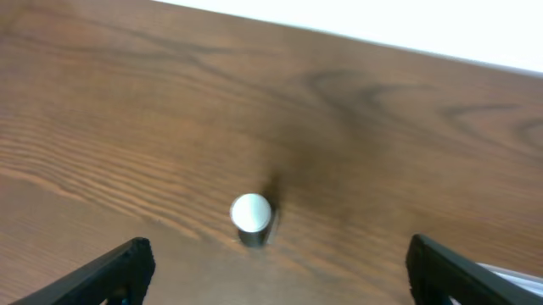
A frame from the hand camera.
Camera view: the white cap at pixel x=251, y=208 left or right of the gripper?
Answer: The white cap at pixel x=251, y=208? left.
Robot self-check: advance 50 mm in gripper direction; still short of the white cap at pixel x=251, y=208?
Answer: yes
